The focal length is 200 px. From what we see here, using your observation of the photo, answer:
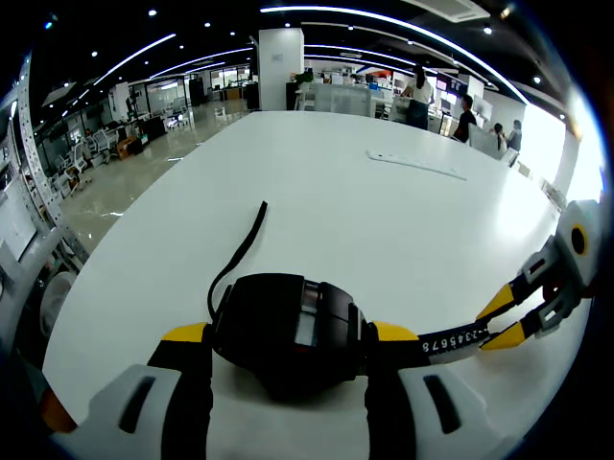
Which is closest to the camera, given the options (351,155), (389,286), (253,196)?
(389,286)

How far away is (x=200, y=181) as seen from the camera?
329 millimetres

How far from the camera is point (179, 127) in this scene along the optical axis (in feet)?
12.695

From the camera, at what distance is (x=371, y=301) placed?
0.559 ft

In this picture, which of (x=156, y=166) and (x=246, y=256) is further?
(x=156, y=166)

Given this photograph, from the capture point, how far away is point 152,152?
9.271 feet

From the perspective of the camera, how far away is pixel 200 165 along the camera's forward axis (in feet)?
1.260

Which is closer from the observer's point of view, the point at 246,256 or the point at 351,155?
the point at 246,256

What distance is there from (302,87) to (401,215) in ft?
9.693

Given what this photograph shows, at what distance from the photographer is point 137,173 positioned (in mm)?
2215

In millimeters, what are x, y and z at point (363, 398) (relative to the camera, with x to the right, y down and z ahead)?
(47, 122, 108)

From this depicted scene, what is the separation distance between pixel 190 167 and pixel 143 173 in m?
2.755

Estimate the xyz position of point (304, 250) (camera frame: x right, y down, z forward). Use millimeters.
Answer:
(6, 18, 215)

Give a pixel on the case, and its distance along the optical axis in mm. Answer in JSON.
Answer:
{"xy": [289, 329], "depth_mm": 75}

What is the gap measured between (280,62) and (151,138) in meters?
3.604

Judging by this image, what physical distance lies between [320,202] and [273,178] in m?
0.100

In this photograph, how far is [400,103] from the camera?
2.308 m

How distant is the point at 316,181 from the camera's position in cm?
32.6
